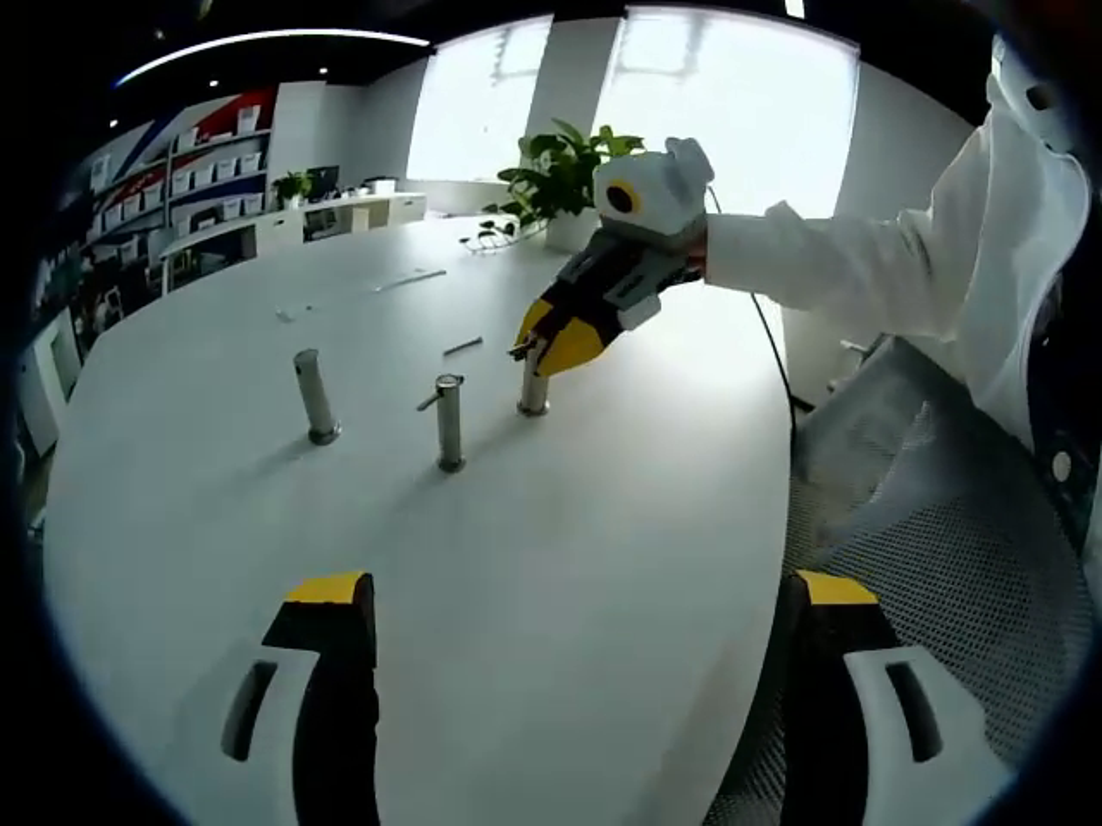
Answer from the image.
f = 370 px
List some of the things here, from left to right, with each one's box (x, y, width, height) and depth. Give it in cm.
1. silver metal cylinder: [293, 349, 48, 97], 21.2 cm
2. small metal pin: [417, 373, 48, 100], 18.9 cm
3. green potted plant: [477, 119, 167, 132], 73.6 cm
4. silver metal cylinder: [517, 341, 32, 75], 27.8 cm

